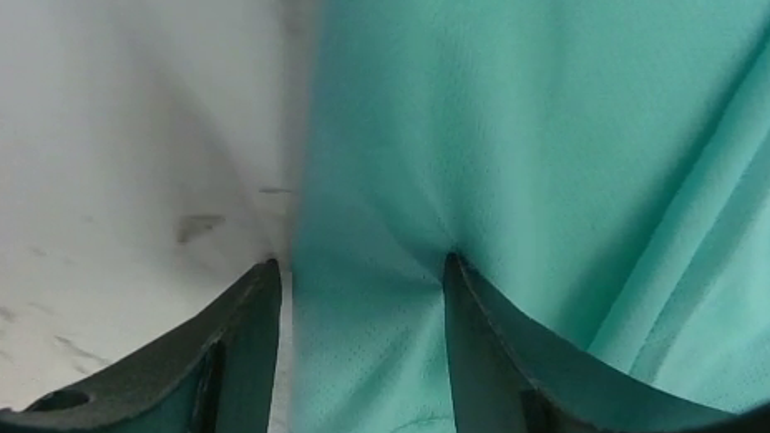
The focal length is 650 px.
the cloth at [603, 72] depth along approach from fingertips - 0.9 inches.
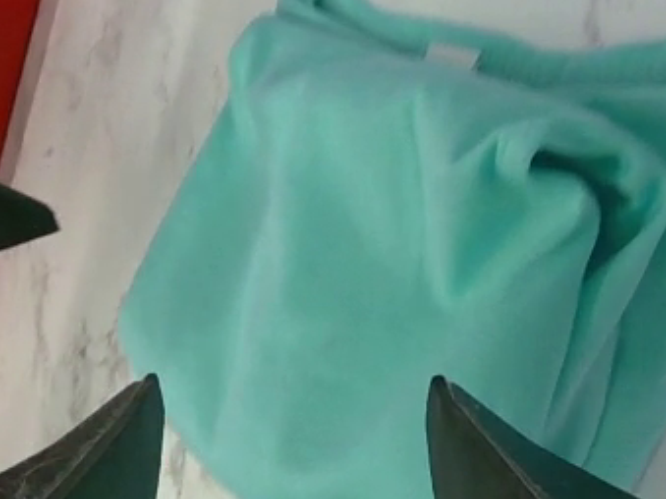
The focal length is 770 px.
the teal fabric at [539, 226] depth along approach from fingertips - 1.8 inches.
